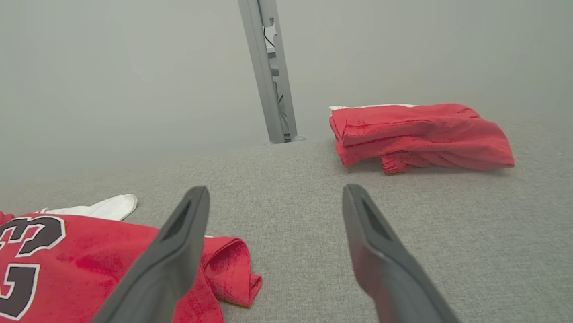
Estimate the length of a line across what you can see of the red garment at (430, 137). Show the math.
Real size ≈ 15.6 cm
Edges: (336, 141), (504, 135)
Apparent size = sqrt((504 - 336)^2 + (141 - 135)^2) = 168 px
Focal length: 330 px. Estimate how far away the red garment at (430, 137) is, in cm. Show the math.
Depth = focal length * real size / apparent size = 330 * 15.6 / 168 = 30.6 cm
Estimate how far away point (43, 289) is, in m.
0.229
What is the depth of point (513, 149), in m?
0.341
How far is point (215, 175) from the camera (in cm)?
40.1
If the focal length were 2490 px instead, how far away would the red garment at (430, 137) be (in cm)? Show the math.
Depth = focal length * real size / apparent size = 2490 * 15.6 / 168 = 231.2 cm
